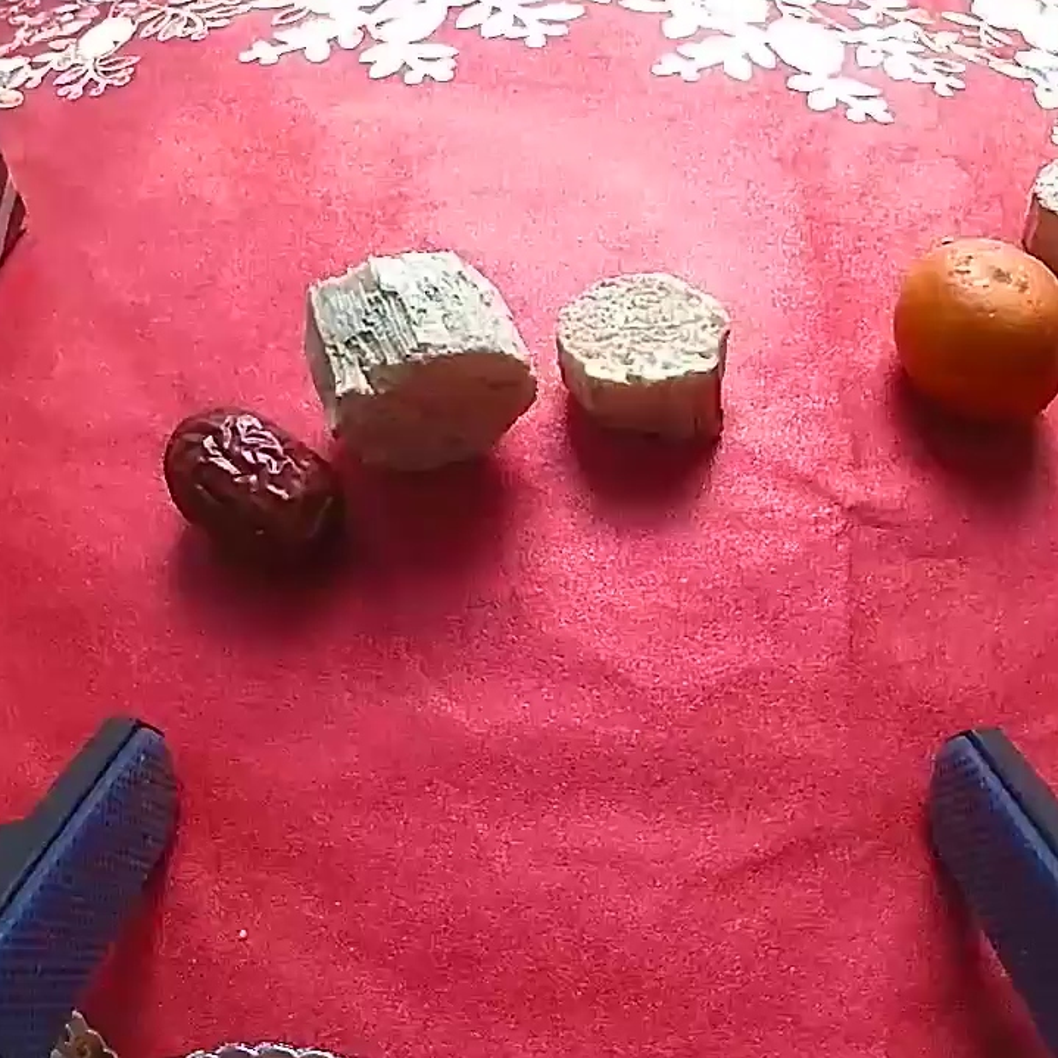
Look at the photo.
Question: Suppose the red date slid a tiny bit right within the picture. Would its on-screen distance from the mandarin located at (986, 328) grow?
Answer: no

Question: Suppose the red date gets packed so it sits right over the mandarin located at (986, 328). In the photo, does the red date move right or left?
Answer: right

